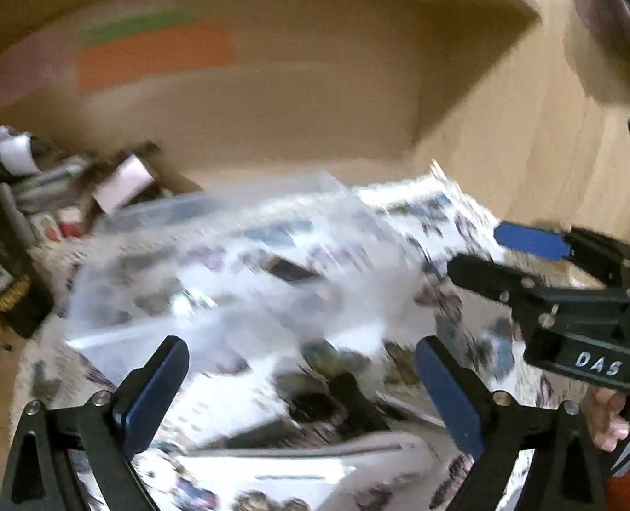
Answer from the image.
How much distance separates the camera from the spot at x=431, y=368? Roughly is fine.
9 cm

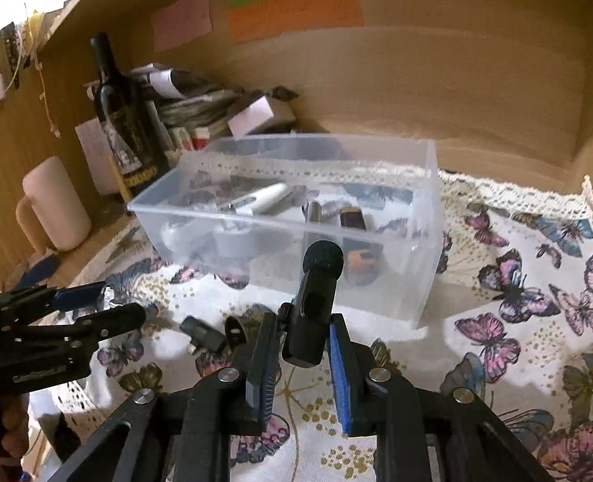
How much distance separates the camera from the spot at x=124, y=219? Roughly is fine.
40 cm

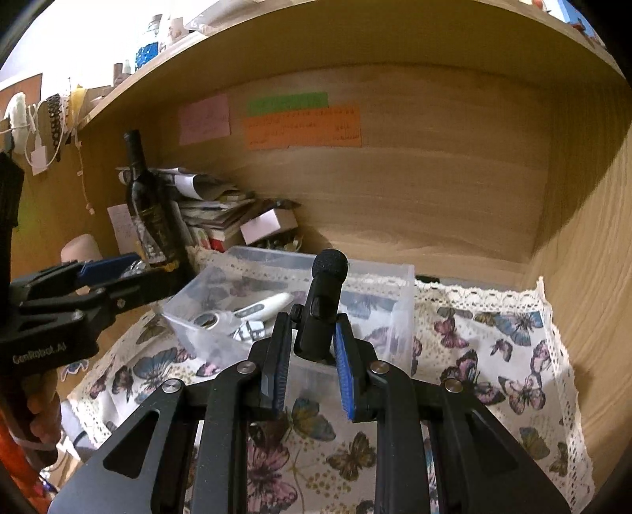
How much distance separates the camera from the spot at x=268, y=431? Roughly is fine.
19 cm

